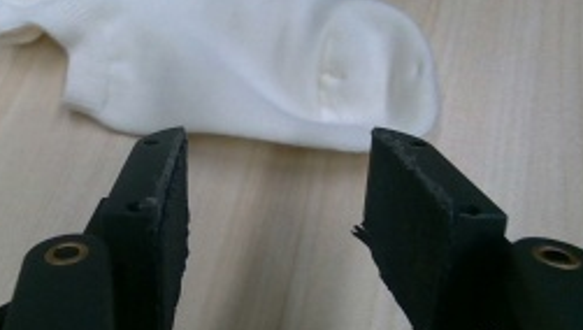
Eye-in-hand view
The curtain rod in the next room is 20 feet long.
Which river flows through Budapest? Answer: The Danube
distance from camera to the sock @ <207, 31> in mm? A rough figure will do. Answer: 174 mm
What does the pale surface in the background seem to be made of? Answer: Wood, or something wood-look
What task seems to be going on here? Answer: Picking up a white sock
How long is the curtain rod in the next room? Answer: The curtain rod is 20 feet long.
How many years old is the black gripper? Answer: I can't tell the gripper's age from the photo.
